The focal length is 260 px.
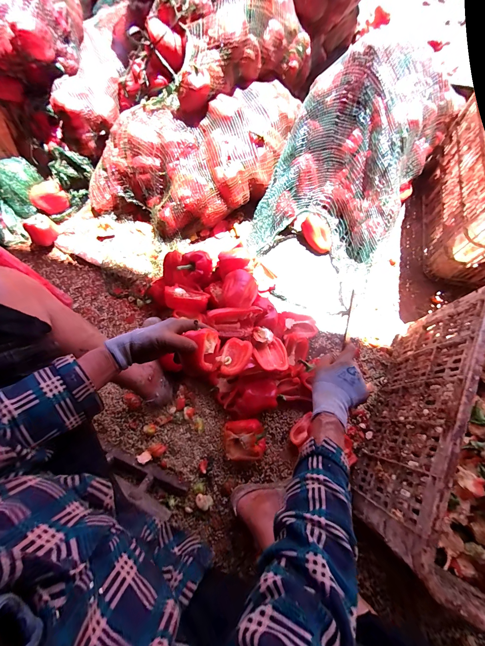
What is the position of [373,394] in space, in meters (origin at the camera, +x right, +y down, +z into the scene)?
(0.346, 0.189, 0.697)

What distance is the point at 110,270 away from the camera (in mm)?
835

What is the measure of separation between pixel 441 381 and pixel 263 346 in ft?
1.150

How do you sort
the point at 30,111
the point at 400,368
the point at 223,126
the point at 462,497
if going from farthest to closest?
the point at 30,111, the point at 223,126, the point at 400,368, the point at 462,497

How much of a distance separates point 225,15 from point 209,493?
1229mm

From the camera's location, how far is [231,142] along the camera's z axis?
771 mm

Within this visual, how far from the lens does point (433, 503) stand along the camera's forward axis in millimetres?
362

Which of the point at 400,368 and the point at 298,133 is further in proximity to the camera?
the point at 298,133

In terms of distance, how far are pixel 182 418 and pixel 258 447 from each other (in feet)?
0.700

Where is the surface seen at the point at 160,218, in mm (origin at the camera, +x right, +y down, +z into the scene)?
(-254, -324, 812)

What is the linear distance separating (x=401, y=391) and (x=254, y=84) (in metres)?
0.995

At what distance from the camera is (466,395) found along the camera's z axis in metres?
0.400

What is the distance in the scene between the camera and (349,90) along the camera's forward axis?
0.717m

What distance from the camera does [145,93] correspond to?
2.647ft

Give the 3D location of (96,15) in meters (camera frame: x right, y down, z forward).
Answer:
(-0.507, -1.069, 0.916)

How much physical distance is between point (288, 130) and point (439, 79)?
0.431 m

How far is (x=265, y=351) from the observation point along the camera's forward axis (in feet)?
2.035

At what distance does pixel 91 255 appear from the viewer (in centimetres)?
85.3

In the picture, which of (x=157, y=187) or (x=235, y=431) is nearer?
(x=235, y=431)

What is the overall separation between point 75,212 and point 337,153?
89.1 cm

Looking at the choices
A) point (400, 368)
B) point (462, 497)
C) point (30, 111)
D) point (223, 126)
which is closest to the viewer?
point (462, 497)

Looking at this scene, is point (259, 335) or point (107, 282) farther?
point (107, 282)

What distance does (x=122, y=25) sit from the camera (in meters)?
0.907
